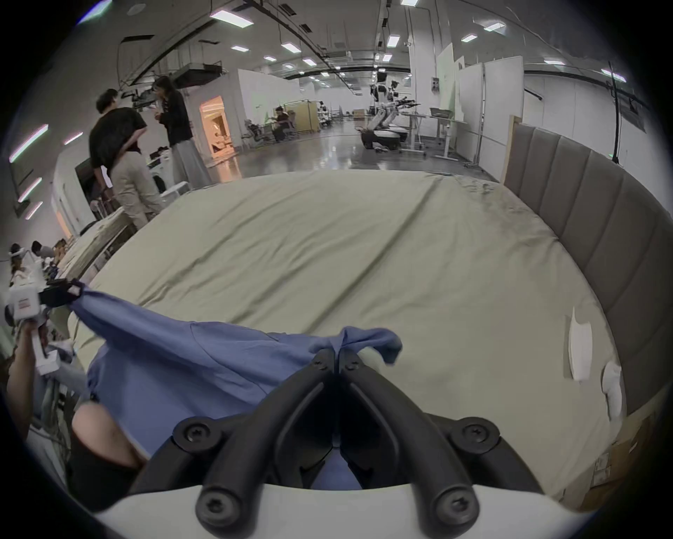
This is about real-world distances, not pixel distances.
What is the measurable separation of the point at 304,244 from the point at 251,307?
18.8 centimetres

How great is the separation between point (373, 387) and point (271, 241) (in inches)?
17.84

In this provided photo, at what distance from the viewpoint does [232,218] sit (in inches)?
23.89

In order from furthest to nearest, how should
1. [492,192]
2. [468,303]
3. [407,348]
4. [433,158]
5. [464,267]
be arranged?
[433,158] → [492,192] → [464,267] → [468,303] → [407,348]

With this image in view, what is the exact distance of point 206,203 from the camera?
785 millimetres

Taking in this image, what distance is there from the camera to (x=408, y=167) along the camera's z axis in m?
2.41

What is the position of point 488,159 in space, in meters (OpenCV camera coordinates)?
(2.184, -1.592, 2.028)

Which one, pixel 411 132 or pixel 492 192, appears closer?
pixel 492 192

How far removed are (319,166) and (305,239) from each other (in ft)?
9.12

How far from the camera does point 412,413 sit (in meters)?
0.06

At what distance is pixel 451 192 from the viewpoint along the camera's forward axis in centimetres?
63.5

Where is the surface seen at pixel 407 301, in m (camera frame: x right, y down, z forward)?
(0.117, 0.052, 0.316)

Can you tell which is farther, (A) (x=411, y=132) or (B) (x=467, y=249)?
(A) (x=411, y=132)

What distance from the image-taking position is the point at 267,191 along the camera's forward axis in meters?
0.75

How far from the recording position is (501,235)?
1.390 ft

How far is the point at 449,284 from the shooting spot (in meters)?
0.33

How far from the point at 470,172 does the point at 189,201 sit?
330.1cm

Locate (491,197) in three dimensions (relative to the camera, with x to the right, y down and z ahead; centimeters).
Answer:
(62.0, -29.0, 60.9)

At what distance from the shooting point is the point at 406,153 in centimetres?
301.1

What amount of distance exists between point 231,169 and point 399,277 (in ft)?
15.95

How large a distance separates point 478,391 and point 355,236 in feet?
1.27

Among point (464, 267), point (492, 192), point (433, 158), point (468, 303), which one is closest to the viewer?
point (468, 303)

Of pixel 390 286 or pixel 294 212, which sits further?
pixel 294 212
